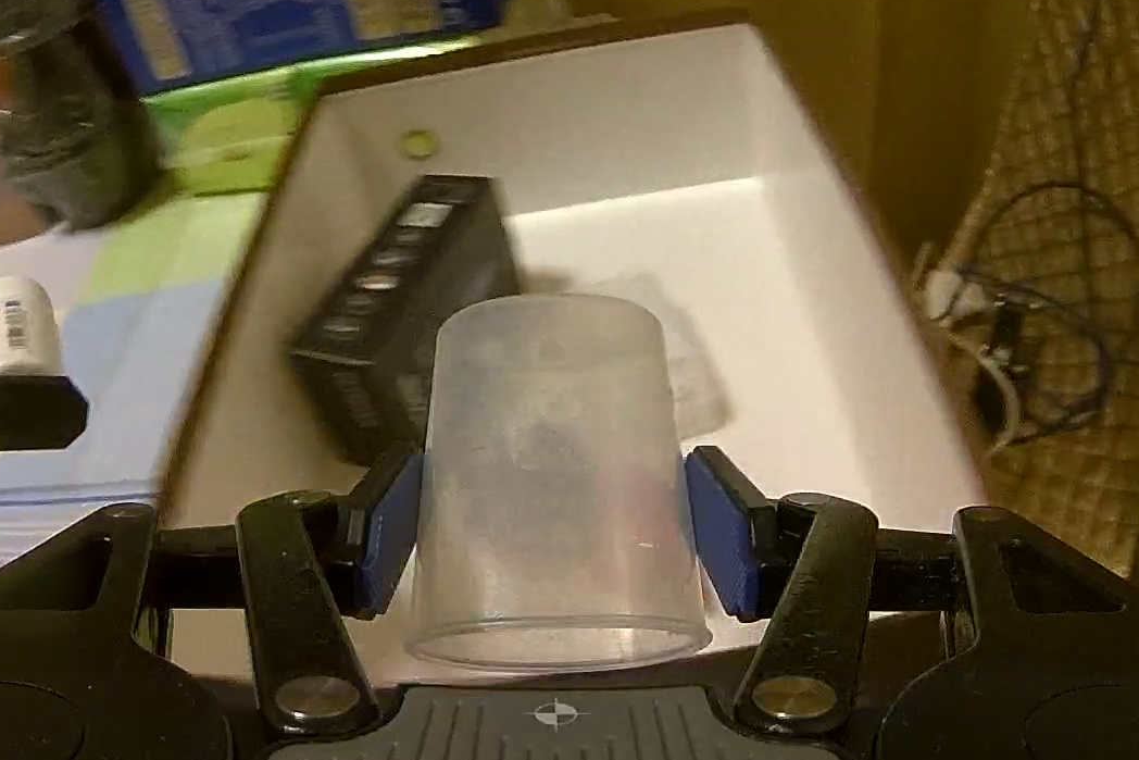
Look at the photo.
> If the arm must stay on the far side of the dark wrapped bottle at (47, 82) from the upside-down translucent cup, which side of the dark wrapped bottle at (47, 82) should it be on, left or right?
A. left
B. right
A.
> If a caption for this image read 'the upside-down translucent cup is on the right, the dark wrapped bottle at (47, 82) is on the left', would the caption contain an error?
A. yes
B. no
B.
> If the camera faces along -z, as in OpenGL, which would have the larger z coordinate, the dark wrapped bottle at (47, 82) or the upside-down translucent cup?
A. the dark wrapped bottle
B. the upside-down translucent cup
B.
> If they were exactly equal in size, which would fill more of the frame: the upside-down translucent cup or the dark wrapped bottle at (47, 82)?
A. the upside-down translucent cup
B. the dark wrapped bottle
A.
